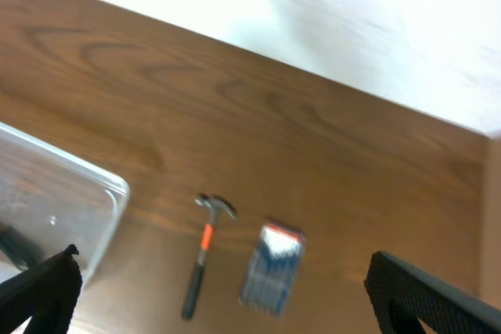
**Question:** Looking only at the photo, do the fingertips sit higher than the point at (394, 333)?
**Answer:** yes

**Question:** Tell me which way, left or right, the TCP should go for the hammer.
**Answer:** left

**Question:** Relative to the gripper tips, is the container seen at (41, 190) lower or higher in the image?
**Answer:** higher

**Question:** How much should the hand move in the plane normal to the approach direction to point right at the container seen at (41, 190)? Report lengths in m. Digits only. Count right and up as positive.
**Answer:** (-0.274, -0.151)

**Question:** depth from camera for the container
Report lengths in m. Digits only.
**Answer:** 0.453

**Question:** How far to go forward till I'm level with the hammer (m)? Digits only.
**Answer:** 0.349

